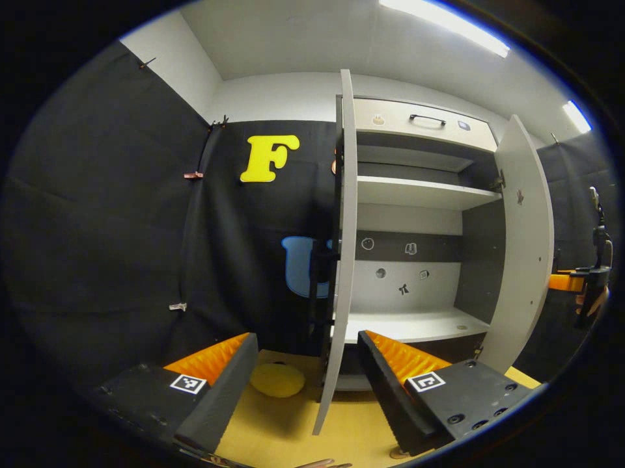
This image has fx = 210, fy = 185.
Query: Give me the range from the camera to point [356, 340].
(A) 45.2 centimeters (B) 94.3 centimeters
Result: A
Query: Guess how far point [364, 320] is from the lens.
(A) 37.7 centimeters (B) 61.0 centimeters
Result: B
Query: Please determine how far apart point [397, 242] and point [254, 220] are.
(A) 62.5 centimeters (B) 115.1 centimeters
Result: A
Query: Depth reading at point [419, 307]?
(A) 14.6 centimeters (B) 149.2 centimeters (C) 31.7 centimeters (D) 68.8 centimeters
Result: D
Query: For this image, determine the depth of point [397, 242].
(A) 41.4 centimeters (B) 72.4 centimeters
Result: B
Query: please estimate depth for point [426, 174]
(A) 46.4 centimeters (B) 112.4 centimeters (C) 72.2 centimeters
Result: C
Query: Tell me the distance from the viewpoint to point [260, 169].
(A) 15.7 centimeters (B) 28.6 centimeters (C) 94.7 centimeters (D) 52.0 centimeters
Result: C
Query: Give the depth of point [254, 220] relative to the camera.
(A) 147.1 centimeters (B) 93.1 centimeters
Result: B
